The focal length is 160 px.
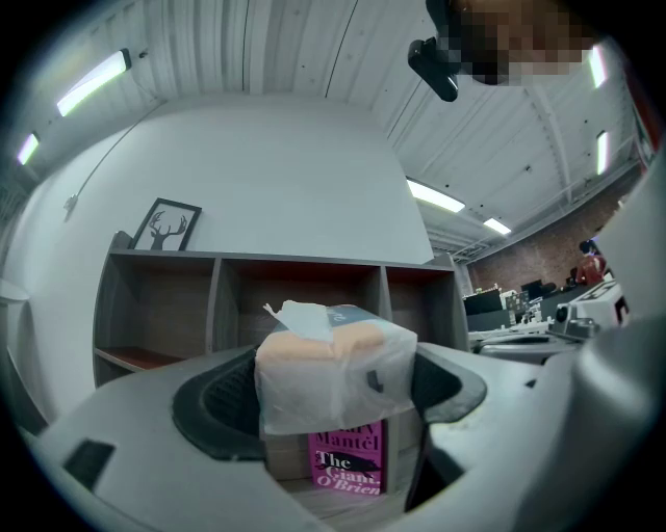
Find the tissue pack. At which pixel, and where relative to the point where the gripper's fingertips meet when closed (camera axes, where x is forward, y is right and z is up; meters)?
(333, 369), offset (-0.028, -0.008, -0.008)

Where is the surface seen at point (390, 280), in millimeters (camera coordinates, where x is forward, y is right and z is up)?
(421, 158, -41)

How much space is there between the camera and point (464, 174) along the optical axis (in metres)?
1.655

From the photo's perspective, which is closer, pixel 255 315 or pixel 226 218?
pixel 255 315

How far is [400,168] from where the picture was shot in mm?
746

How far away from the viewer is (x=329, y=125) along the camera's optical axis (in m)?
0.758

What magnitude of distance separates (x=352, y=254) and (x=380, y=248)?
106mm

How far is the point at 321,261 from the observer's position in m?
0.287

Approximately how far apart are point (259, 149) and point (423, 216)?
9.206 feet

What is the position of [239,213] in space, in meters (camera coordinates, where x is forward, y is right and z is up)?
(0.421, -0.284, 0.158)

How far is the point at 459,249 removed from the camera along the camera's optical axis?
370.4 cm

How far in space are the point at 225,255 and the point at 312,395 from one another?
25.7cm

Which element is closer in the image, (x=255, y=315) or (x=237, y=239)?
(x=255, y=315)

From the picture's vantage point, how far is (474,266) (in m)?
4.051

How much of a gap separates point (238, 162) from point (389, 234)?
641 millimetres

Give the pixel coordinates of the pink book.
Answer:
[352,462]

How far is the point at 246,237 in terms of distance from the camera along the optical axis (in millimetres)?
401

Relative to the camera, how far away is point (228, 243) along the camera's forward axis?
15.00 inches

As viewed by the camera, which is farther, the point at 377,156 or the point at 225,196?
the point at 377,156
